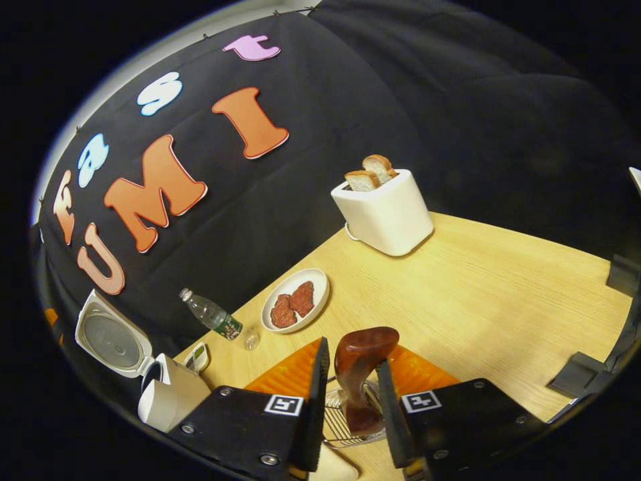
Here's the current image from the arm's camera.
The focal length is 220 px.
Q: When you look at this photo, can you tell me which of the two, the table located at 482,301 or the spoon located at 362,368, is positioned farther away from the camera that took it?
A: My answer is the table.
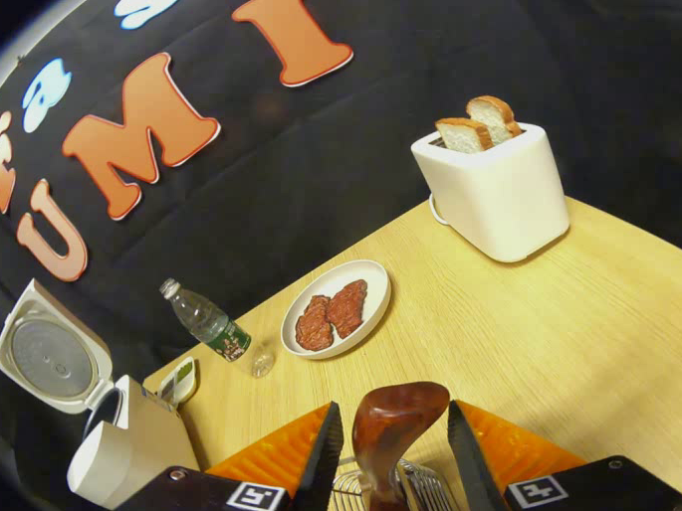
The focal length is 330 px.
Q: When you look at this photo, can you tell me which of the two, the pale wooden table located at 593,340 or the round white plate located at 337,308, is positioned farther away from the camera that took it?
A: My answer is the round white plate.
